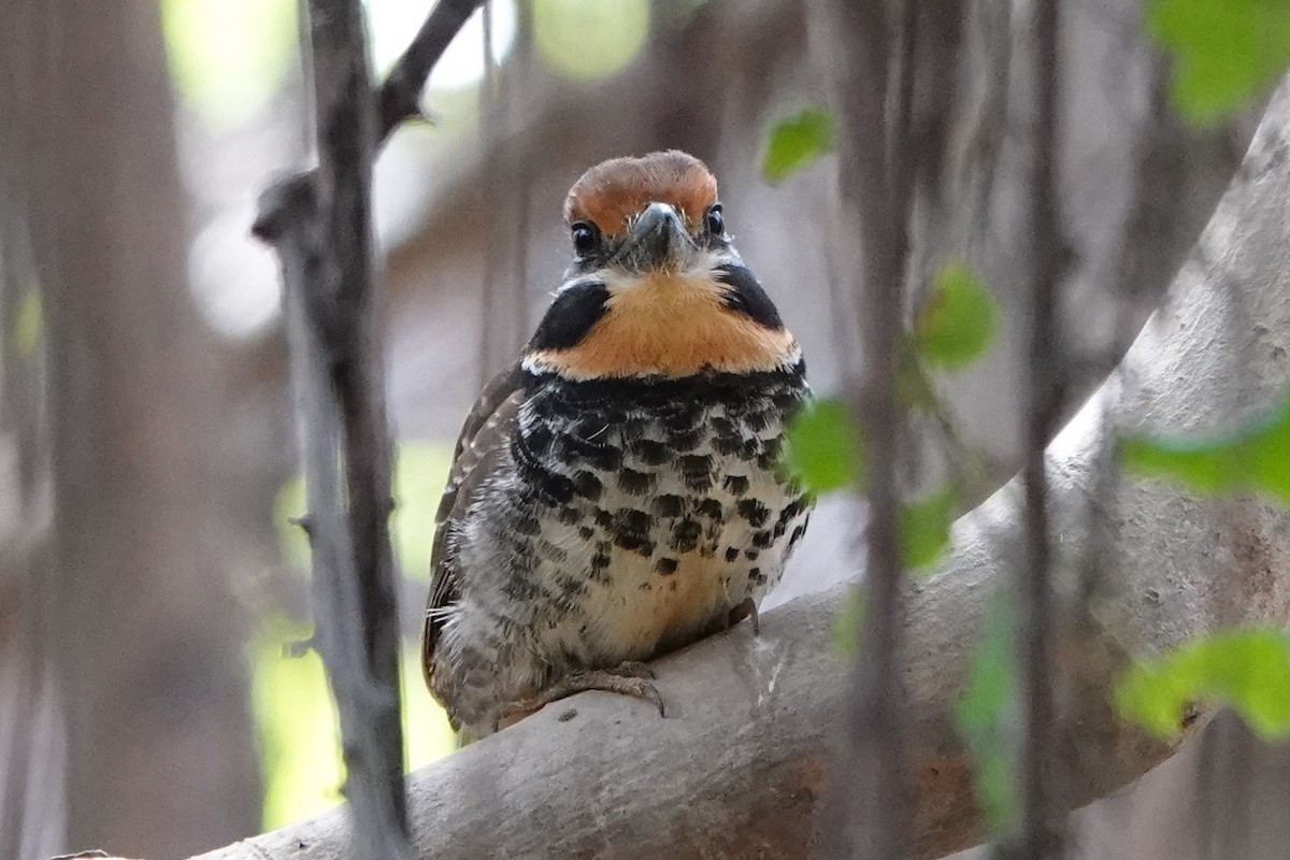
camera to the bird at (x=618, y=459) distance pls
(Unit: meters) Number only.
0.427

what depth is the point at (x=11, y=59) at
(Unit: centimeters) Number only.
39.3

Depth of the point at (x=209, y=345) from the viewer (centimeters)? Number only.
59.7

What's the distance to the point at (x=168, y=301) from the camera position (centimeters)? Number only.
58.3

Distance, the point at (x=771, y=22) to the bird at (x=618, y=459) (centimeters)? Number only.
17.1

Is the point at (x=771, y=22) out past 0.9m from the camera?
no

